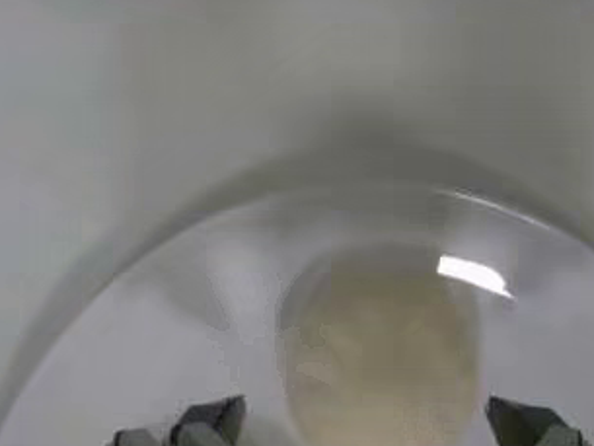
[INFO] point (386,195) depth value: 260 millimeters.
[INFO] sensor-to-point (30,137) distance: 266 millimeters.
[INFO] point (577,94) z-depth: 281 millimeters.
